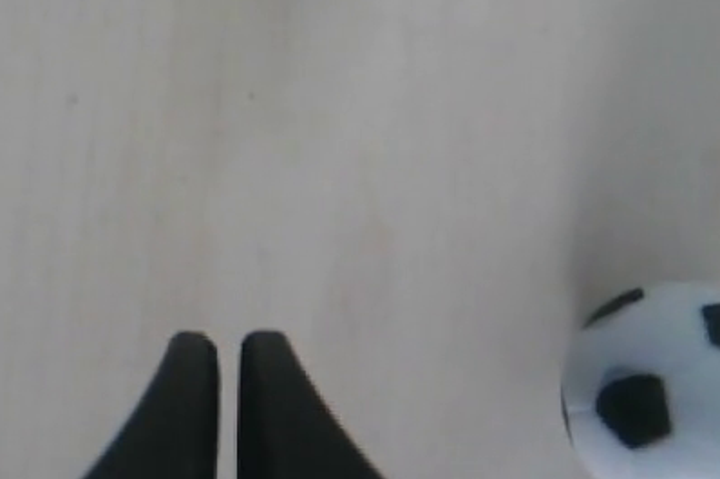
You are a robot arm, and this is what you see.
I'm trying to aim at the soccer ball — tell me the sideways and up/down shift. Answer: 59 millimeters to the right, then 3 millimeters up
